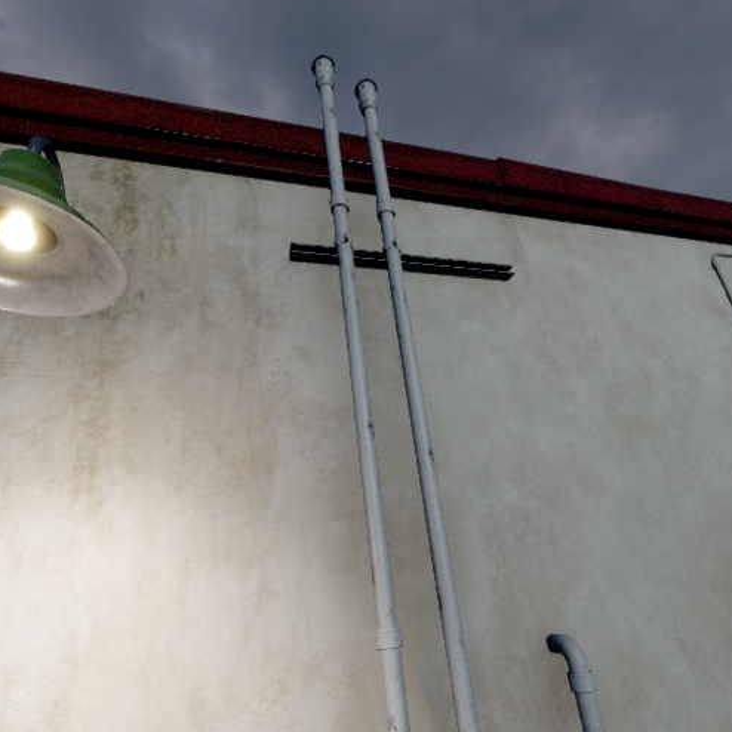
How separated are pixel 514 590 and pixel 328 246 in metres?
1.45

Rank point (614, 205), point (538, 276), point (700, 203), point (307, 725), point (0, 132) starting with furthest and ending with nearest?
1. point (700, 203)
2. point (614, 205)
3. point (538, 276)
4. point (0, 132)
5. point (307, 725)

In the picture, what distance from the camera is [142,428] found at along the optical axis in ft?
4.86

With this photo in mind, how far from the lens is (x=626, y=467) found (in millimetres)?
1909

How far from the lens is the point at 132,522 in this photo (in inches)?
53.2

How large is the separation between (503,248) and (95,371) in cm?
180

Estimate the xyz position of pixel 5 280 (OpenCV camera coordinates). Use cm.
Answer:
(-90, -21, 122)

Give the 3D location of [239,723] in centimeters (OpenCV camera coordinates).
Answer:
(-34, 95, 119)

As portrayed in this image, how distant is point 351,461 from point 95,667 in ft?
2.95

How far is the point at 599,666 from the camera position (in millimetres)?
1502

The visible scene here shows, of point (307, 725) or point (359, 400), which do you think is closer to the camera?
point (307, 725)

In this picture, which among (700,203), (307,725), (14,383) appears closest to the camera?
(307,725)

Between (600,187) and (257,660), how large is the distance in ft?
8.89

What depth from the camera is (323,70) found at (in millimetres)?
2309

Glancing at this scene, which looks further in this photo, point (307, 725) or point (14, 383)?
point (14, 383)

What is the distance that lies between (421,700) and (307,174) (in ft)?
6.56

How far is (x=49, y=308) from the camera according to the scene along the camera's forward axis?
1279 mm

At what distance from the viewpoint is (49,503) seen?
1.32 meters

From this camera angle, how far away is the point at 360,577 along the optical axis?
144cm

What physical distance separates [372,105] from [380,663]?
2.29 meters

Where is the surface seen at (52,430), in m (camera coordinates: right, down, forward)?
(-0.93, 0.20, 1.41)

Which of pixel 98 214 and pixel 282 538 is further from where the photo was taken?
pixel 98 214

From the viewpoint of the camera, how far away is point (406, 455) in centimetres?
167
